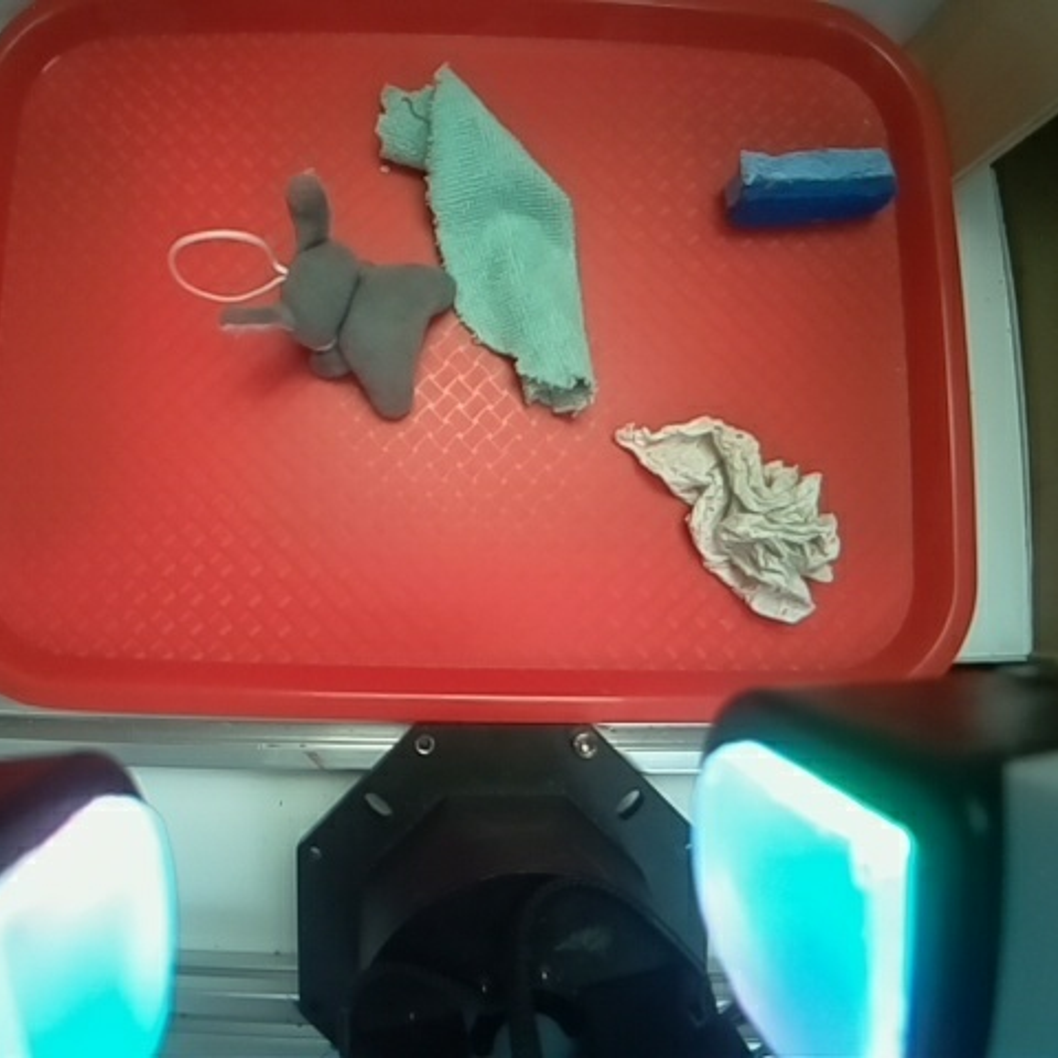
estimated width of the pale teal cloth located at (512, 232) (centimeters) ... 5.6
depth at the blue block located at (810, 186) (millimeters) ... 281
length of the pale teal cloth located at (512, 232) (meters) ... 0.143
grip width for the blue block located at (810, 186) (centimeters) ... 3.0
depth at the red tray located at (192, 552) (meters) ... 0.291
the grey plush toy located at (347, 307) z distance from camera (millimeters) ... 269
